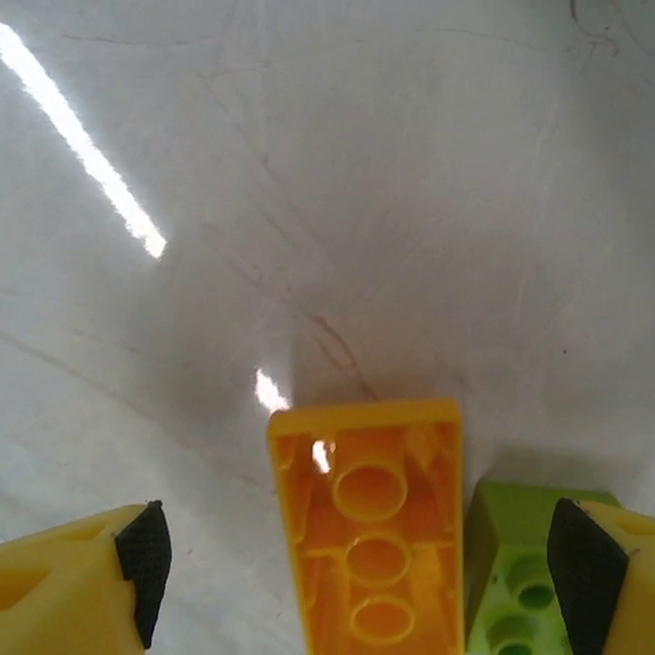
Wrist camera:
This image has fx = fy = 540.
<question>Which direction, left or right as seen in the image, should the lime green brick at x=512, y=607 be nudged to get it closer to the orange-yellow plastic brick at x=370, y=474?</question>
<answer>left</answer>
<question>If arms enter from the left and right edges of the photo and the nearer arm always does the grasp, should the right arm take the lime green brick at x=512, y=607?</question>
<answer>yes</answer>
